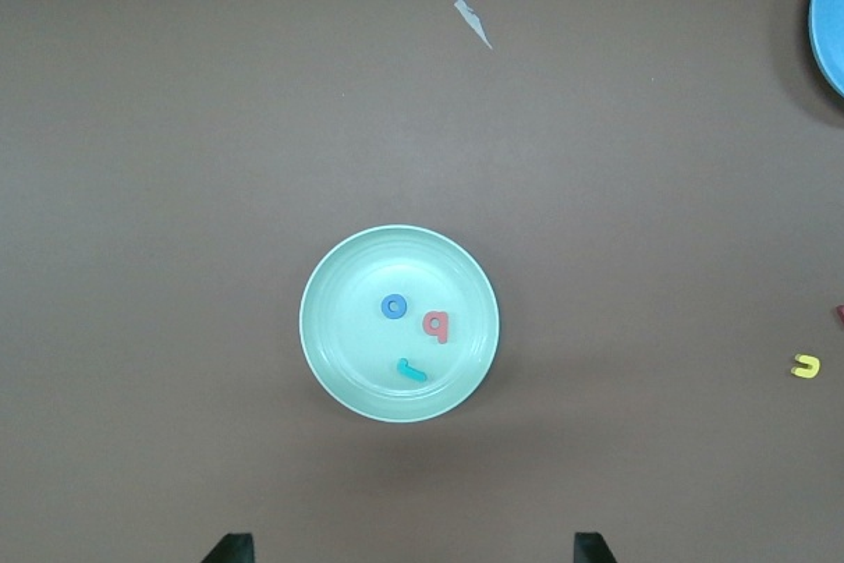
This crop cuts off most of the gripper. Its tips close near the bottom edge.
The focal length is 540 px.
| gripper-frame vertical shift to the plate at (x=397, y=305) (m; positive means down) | -0.06 |
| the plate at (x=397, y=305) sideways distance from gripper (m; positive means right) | -0.04 |
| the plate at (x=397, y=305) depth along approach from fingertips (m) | 0.39 |
